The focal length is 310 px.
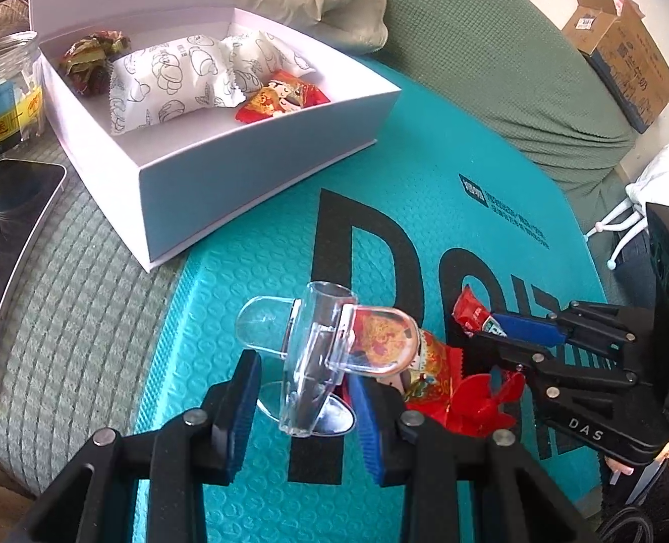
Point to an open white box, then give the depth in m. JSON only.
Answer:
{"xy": [264, 153], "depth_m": 0.148}

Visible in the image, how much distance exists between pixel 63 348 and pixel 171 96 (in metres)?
0.172

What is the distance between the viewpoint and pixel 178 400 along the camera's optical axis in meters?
0.111

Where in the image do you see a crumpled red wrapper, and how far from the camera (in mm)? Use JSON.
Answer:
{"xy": [481, 405], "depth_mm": 139}

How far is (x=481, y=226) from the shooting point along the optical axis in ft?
0.988

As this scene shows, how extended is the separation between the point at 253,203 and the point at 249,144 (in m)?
0.052

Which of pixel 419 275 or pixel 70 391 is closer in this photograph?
pixel 70 391

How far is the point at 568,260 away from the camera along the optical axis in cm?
39.2

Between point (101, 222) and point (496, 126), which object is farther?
point (496, 126)

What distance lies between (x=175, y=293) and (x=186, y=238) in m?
0.029

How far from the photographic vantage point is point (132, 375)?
0.356 feet

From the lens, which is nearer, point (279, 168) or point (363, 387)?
point (363, 387)

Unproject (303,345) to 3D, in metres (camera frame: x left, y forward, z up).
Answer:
(0.011, 0.113, -0.027)

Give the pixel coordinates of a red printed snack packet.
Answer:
(436, 370)

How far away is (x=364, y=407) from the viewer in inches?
3.58

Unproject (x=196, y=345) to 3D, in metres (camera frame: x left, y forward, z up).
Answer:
(0.062, 0.128, -0.033)

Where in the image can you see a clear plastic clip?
(315, 350)

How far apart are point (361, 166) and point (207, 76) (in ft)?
0.487

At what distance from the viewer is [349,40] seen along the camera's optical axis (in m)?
0.399

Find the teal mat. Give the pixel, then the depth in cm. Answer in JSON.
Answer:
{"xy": [264, 531], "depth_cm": 9.5}

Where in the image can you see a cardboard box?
[617,52]

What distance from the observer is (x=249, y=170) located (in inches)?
5.92

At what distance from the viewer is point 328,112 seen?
16.7 centimetres
